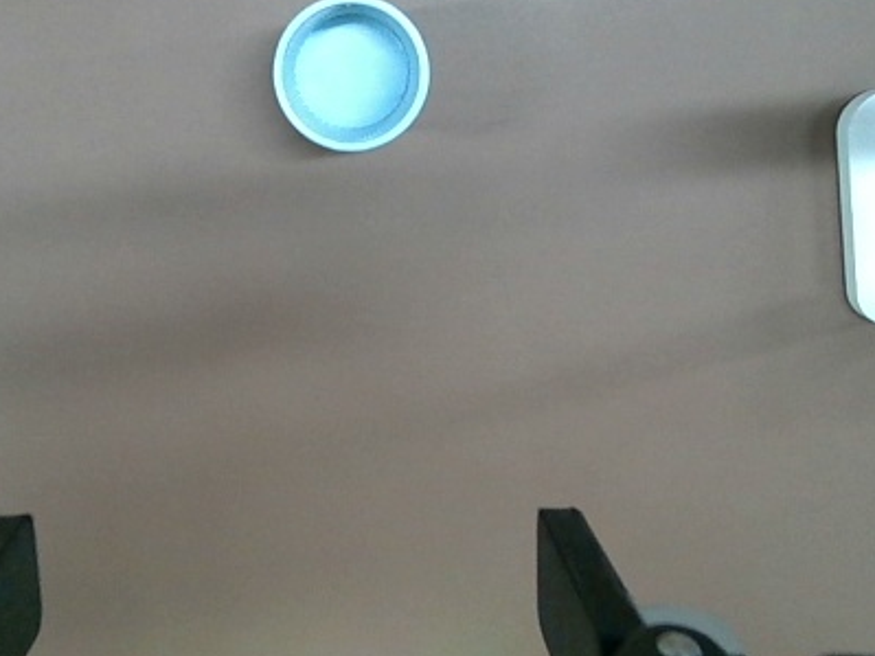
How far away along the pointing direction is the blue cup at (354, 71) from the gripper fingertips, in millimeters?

Around 413 mm

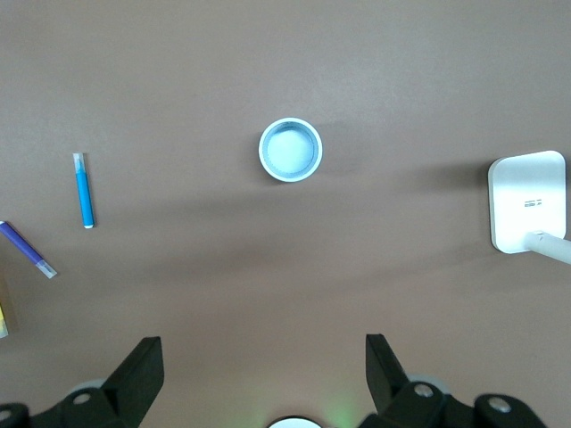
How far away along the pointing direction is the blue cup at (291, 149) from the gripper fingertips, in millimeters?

Around 415 mm

